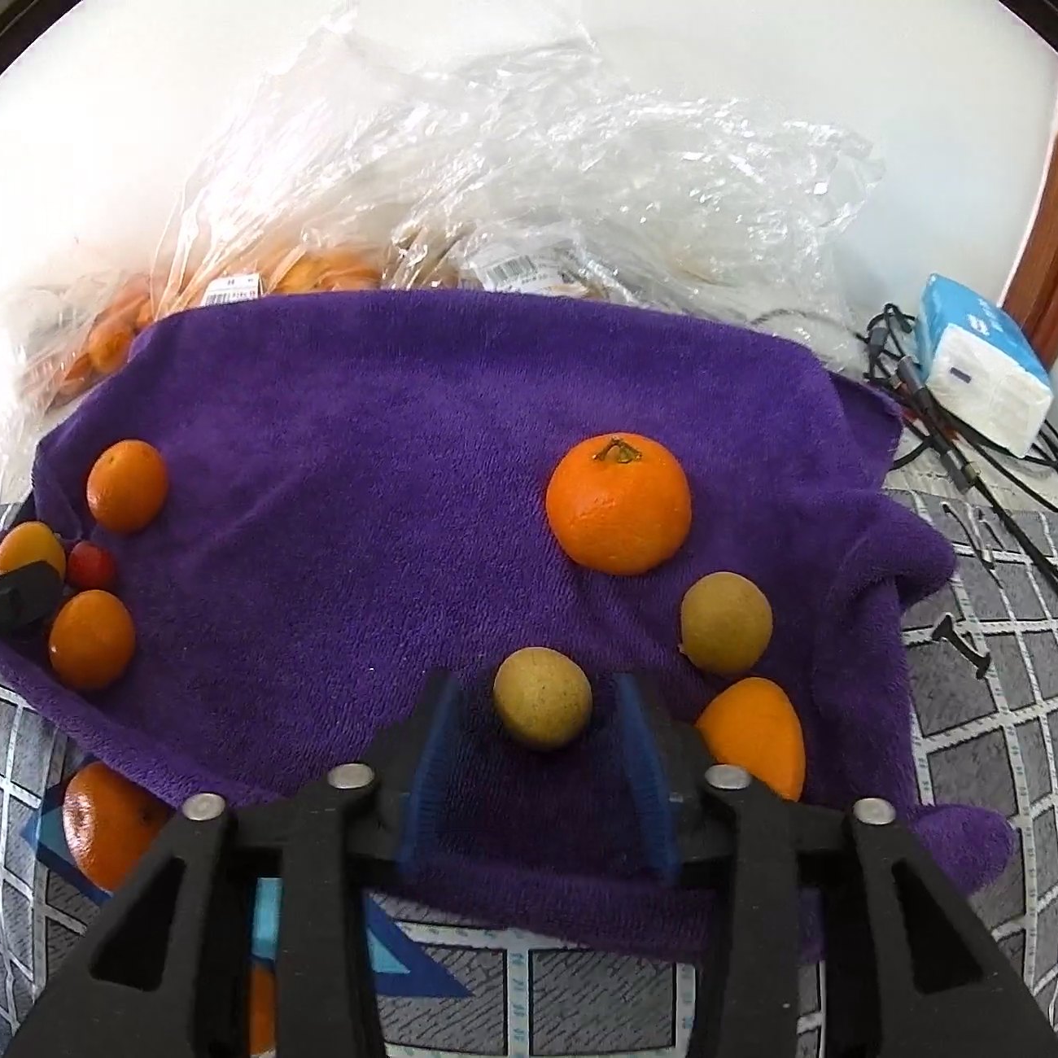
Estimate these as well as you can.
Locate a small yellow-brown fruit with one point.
[542, 697]
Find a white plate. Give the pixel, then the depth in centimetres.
I'd need a view that shows the white plate, and this one doesn't.
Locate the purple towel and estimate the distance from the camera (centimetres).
[399, 455], 18 cm
